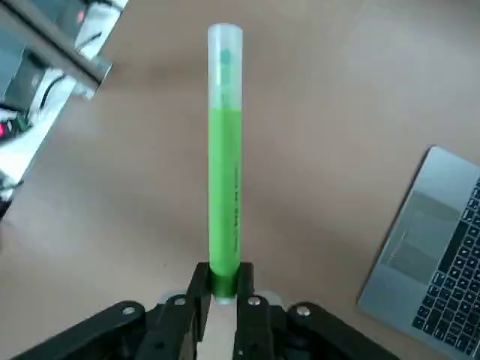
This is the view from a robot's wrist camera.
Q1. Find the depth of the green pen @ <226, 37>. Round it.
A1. 0.12 metres

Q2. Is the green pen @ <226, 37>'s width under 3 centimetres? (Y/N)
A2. Y

